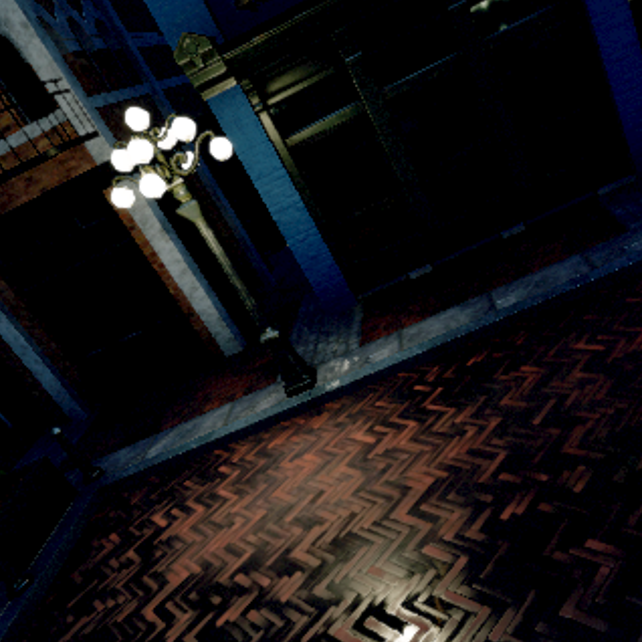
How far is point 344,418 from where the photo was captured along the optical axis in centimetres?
739

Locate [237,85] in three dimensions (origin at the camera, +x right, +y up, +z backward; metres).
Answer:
(-1.02, 3.09, -8.90)

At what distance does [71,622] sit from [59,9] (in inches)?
339

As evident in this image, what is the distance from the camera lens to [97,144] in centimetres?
974

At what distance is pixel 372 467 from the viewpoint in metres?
6.26

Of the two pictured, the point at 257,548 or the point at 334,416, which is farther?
the point at 334,416

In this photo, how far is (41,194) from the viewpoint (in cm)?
1009

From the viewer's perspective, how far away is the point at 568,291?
702 centimetres

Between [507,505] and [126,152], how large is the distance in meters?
5.38

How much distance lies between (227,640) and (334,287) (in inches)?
224

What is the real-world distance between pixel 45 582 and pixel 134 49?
897cm

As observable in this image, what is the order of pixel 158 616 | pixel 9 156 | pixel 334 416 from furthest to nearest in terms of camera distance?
pixel 9 156
pixel 334 416
pixel 158 616

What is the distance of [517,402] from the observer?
19.5ft

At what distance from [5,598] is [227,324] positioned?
4.81m

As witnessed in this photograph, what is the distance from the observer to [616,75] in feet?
27.0

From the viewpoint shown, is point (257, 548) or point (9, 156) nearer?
point (257, 548)

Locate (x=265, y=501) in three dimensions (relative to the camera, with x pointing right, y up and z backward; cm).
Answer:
(-51, -186, -673)

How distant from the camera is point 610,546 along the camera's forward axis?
401cm

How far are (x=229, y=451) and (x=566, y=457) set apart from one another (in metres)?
4.47

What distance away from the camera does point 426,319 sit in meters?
8.24

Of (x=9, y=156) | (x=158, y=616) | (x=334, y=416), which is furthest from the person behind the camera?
(x=9, y=156)

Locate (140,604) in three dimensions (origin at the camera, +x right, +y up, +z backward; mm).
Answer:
(-1630, -2665, -6296)
